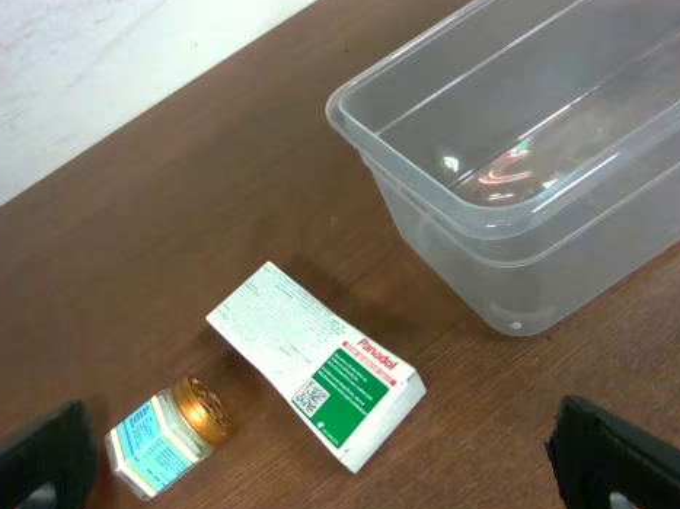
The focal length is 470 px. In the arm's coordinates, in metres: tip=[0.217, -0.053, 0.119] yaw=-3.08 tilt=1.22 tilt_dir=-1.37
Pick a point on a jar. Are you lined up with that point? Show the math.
Jar: pixel (175, 429)
Spot straight below the gripper: below the picture
Offset right in the picture ≈ -0.112 m
Offset up in the picture ≈ 0.049 m
Picture right, in the arm's axes = (cos(yaw), sin(yaw)) = (cos(-3.08), sin(-3.08)) = (-0.998, -0.062)
Picture up, in the arm's axes = (-sin(yaw), cos(yaw)) = (0.062, -0.998)
Move = offset right * picture right + offset up * picture up = -0.112 * (-0.998, -0.062) + 0.049 * (0.062, -0.998) = (0.115, -0.042) m
Target = tip + move = (0.217, -0.053) + (0.115, -0.042) = (0.332, -0.095) m
Distance to move = sqrt(0.115^2 + (-0.042)^2) = 0.122 m
Lined up (within 0.02 m)? 0.122 >= 0.02, so no
